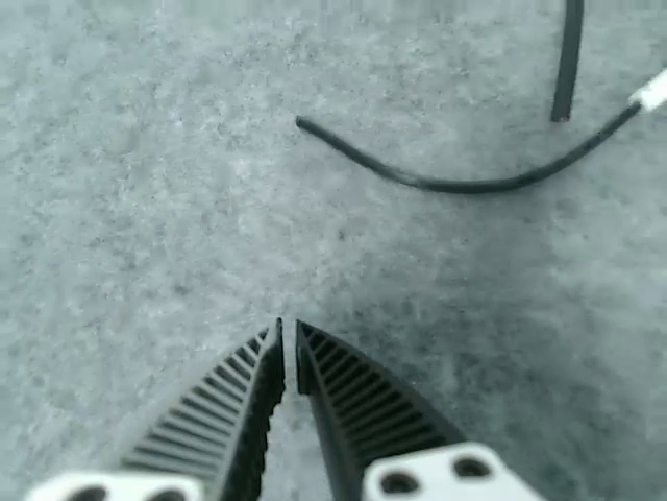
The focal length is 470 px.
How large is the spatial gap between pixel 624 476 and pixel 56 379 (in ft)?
0.604

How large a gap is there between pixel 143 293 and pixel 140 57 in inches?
4.02

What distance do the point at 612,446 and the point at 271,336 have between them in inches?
4.06

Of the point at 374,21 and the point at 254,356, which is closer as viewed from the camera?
the point at 254,356

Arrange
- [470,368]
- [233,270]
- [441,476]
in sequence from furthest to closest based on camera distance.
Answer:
[233,270] → [470,368] → [441,476]

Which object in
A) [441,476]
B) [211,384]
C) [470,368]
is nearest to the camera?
[441,476]

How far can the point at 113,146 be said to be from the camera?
19.0 centimetres

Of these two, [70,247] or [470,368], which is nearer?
[470,368]

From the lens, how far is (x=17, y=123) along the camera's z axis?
0.202 metres

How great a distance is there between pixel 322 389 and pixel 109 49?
182mm

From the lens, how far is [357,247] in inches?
6.40

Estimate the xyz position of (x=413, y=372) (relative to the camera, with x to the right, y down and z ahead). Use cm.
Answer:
(2.6, 3.8, 14.9)

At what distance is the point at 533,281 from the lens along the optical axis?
151 millimetres

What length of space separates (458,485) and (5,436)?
0.549 feet

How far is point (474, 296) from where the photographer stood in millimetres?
152

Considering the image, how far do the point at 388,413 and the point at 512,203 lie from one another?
97mm

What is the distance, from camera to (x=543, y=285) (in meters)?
0.150

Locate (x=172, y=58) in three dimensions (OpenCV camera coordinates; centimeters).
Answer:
(-6.7, -8.0, 19.7)

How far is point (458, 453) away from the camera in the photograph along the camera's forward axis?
75 millimetres

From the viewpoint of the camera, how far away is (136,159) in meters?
0.187

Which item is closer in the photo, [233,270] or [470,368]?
[470,368]

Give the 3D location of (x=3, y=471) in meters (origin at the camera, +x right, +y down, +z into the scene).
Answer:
(-0.114, 0.076, 0.162)

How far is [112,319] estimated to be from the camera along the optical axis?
0.170 meters
